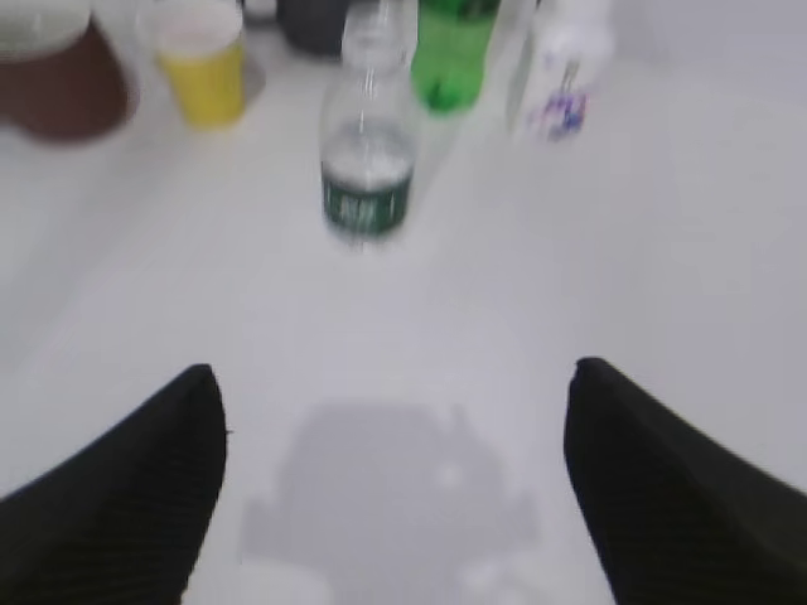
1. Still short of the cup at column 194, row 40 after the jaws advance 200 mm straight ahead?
Yes
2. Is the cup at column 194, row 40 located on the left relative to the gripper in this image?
Yes
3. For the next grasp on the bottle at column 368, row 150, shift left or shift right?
Left
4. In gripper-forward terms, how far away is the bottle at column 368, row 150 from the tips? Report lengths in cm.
23.0 cm
